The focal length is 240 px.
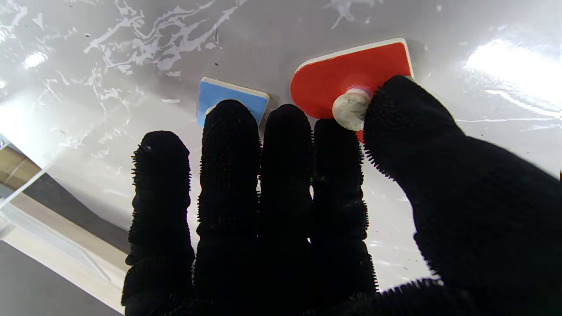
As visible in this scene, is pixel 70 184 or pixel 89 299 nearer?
pixel 70 184

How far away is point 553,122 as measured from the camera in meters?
0.07

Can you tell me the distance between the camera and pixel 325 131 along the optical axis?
102 mm

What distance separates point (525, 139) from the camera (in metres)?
0.08

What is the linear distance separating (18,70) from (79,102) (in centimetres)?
5.4

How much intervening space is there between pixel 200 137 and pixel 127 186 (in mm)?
205

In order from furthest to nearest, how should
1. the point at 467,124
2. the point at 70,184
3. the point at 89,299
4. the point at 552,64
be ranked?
the point at 89,299, the point at 70,184, the point at 467,124, the point at 552,64

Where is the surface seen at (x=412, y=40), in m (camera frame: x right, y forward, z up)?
(0.040, 0.069, 0.035)

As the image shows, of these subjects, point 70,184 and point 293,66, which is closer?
point 293,66

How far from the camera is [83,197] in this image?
483 mm

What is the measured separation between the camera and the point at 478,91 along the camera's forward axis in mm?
73

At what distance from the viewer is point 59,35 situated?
0.13 m

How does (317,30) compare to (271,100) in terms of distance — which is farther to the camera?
(271,100)

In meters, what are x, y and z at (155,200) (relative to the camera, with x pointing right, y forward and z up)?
(-0.049, 0.097, -0.016)

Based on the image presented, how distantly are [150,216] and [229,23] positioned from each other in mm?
80

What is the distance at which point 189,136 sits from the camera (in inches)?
6.07

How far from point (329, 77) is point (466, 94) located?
0.04 metres

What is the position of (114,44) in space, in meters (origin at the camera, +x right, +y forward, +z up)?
(-0.080, 0.117, 0.057)

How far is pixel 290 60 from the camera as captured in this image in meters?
0.09

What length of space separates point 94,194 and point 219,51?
444mm

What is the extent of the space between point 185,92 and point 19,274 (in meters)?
0.69

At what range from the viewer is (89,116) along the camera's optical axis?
0.19m

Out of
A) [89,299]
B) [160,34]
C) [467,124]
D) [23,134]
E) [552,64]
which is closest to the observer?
[552,64]
